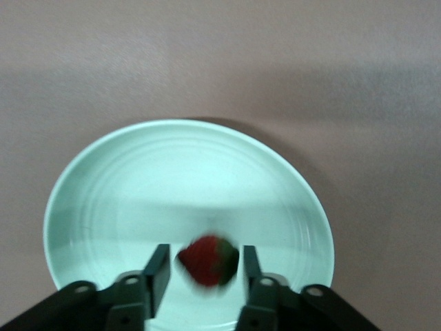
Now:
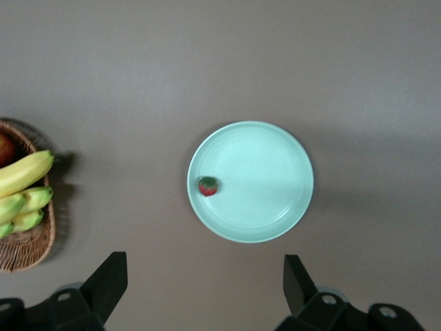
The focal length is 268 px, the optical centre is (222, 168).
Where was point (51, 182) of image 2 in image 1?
out of view
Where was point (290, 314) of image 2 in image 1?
on the gripper
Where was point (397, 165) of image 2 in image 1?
out of view
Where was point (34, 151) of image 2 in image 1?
out of view
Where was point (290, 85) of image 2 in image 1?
[259, 12]
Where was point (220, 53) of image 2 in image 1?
out of view
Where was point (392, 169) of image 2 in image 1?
out of view
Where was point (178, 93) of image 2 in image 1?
out of view
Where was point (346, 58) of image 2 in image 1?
out of view
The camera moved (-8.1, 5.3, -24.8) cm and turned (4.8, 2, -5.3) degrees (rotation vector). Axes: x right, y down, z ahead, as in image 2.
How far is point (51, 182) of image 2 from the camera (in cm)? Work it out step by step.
Same point in image 1: out of view, so can't triangulate
Estimated depth ≈ 47.5 cm
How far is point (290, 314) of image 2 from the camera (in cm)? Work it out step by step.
Same point in image 1: it moves with the camera, so can't triangulate
Estimated depth ≈ 49.5 cm
